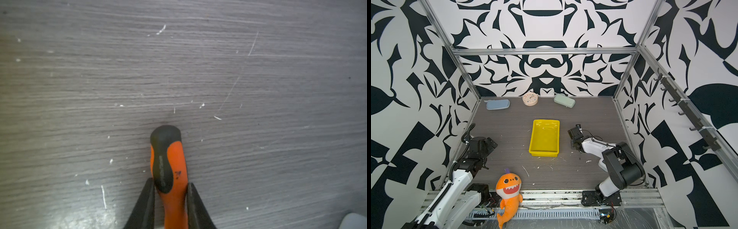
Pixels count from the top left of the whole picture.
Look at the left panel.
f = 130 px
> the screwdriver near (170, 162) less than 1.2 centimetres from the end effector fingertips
No
